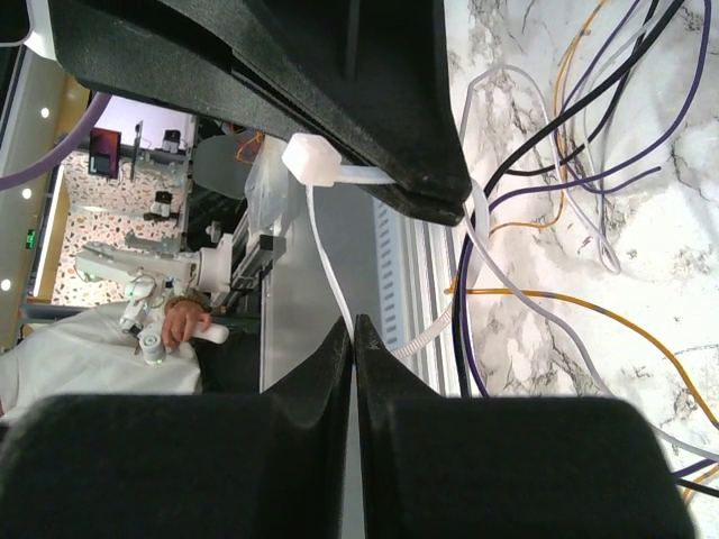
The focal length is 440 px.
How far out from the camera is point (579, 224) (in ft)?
0.803

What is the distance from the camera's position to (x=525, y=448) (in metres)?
0.031

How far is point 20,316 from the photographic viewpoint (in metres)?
3.369

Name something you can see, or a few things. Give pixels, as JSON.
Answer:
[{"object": "strip", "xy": [336, 288]}]

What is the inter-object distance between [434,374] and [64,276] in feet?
13.139

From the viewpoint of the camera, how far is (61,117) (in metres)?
3.720

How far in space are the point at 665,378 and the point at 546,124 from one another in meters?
0.161

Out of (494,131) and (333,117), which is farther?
(494,131)

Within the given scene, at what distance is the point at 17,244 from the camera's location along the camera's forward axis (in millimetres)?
3508

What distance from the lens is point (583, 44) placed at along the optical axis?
254mm

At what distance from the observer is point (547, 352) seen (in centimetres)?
25.4

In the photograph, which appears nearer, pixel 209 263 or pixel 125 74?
pixel 125 74

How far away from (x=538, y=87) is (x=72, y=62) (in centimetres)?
25.9

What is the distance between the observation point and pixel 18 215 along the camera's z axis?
3.522m

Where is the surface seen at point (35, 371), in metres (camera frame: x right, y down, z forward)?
(-0.724, 0.220, 0.967)

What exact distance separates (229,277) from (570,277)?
898 millimetres

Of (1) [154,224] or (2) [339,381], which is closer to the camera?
(2) [339,381]

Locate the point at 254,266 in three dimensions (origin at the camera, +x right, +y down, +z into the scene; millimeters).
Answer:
(-215, -11, 885)
